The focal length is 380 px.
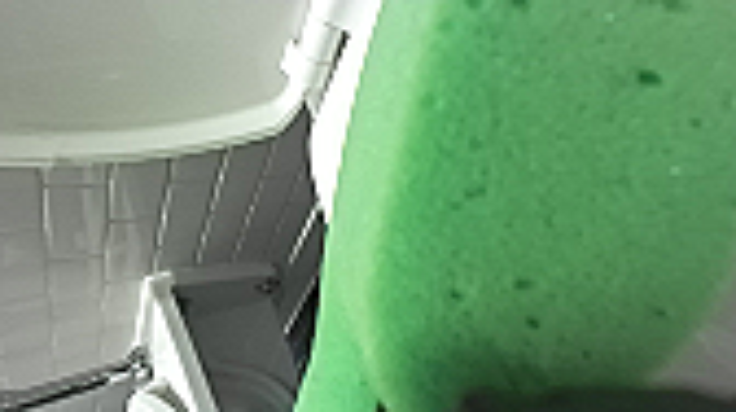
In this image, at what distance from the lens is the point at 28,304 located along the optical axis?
2.067 feet

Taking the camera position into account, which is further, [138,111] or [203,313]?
[203,313]

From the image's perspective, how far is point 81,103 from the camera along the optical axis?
212mm

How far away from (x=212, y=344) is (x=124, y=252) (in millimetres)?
291

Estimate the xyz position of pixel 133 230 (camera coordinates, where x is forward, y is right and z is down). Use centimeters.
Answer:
(64.0, -37.6, 3.5)

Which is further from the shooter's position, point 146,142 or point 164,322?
point 164,322

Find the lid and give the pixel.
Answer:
(142, 67)

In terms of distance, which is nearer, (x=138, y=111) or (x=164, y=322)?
(x=138, y=111)

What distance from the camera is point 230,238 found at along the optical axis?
0.780 m

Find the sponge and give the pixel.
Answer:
(527, 208)

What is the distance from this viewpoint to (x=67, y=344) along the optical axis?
745 millimetres

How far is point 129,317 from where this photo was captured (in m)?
0.786

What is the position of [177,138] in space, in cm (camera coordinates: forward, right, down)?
(23.6, -11.1, -4.4)

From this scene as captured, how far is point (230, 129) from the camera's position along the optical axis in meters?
0.243

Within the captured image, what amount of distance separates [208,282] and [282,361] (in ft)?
0.826

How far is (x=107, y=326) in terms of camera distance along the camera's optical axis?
2.523 ft

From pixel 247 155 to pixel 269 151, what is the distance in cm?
4.0

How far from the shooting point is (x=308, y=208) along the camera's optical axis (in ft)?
2.770

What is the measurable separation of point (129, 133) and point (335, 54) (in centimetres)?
13.2
